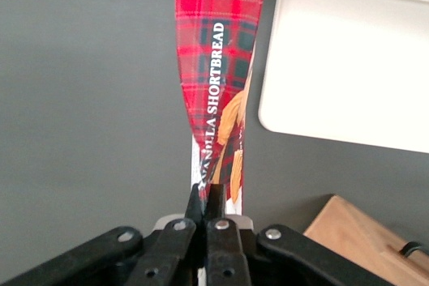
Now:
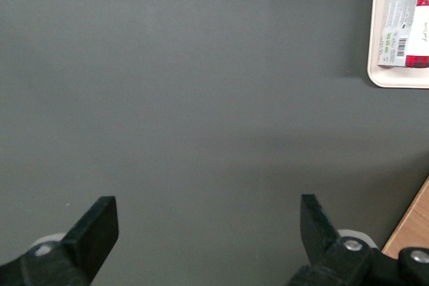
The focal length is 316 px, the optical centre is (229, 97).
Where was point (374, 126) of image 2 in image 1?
[263, 168]
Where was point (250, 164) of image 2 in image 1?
[137, 190]
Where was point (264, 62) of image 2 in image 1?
[157, 93]
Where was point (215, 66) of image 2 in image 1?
[107, 91]
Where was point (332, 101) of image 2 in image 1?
hidden
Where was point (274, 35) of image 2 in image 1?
[169, 66]
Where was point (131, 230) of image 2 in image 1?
[15, 241]
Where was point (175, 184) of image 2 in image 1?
[62, 201]
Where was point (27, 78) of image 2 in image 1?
out of view
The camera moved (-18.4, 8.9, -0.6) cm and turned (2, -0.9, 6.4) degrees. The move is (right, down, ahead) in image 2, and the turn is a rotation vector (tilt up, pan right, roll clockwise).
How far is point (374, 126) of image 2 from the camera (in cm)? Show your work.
Same point in image 1: (263, 168)
Lens distortion: small
With the camera's turn undone = (263, 168) rotated by (-2, 0.9, -6.4) degrees = (277, 175)
Disparity in x = 277 - 374 = -97 px
Pixels from centre = 277 - 229 = 48 px
Depth = (focal length * move right - pixels from centre * move ahead) / disparity = (316 * (-18.4) - 48 * (-0.6)) / (-97) = (-5814.4 - (-28.8)) / (-97) = -5785.6 / (-97) = 59.6 cm
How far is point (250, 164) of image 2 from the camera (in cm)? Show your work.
Same point in image 1: (137, 190)
Lens distortion: small
With the camera's turn undone = (137, 190) rotated by (-2, 0.9, -6.4) degrees = (153, 211)
Disparity in x = 153 - 250 = -97 px
Pixels from centre = 153 - 229 = -76 px
Depth = (focal length * move right - pixels from centre * move ahead) / disparity = (316 * (-18.4) - (-76) * (-0.6)) / (-97) = (-5814.4 - 45.6) / (-97) = -5860 / (-97) = 60.4 cm
